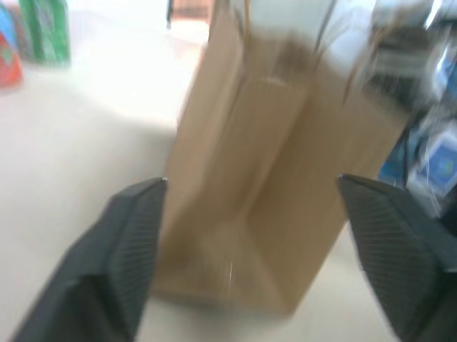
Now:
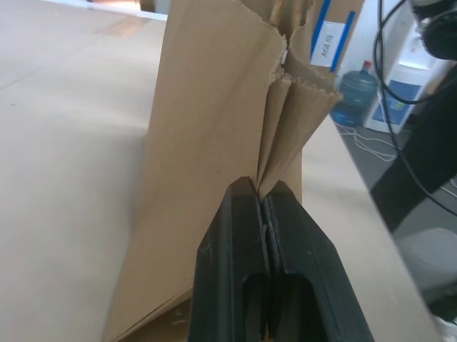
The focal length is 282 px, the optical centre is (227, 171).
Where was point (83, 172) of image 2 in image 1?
hidden
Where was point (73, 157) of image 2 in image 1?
[146, 167]
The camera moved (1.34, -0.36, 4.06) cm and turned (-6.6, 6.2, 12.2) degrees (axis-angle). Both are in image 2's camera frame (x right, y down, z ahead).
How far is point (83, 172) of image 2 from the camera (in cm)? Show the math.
In image 1: hidden, so can't triangulate
Depth by eye ≈ 21.3 cm
